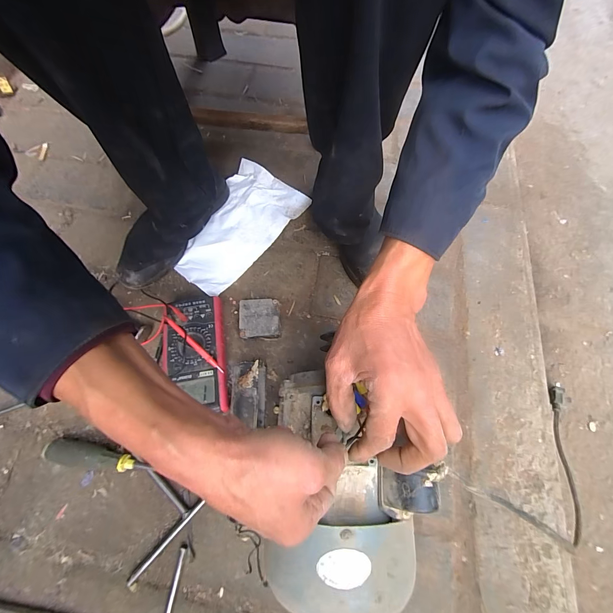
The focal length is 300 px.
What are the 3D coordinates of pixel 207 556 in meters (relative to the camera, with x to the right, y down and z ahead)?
(-0.125, 0.316, 0.378)

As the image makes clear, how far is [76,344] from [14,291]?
0.04 m

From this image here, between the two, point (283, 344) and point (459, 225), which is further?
point (283, 344)

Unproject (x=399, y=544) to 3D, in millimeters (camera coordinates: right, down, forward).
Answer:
(82, 210, 263)

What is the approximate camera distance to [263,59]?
85.4 cm

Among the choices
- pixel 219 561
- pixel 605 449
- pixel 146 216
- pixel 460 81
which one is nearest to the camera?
pixel 460 81

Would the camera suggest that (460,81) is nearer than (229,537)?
Yes

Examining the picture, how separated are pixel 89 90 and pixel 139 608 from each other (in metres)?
0.55

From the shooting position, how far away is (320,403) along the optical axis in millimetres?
301

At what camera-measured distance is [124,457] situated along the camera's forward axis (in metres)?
0.40

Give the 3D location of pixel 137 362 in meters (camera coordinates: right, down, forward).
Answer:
(-0.116, 0.038, 0.204)

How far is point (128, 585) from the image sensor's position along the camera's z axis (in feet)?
1.19

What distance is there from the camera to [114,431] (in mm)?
171

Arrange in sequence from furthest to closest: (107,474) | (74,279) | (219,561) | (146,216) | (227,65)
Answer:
(227,65) → (146,216) → (107,474) → (219,561) → (74,279)

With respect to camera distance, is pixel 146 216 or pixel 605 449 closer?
pixel 146 216

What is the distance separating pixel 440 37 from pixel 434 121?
0.208 feet

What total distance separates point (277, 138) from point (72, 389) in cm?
65.1

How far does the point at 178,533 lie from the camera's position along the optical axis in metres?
0.38

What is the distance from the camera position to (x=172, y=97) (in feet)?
1.02

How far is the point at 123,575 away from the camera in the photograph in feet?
1.23

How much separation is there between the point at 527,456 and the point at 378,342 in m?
0.36

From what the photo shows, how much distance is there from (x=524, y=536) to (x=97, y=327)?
0.53 meters

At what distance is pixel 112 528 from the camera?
0.40 meters
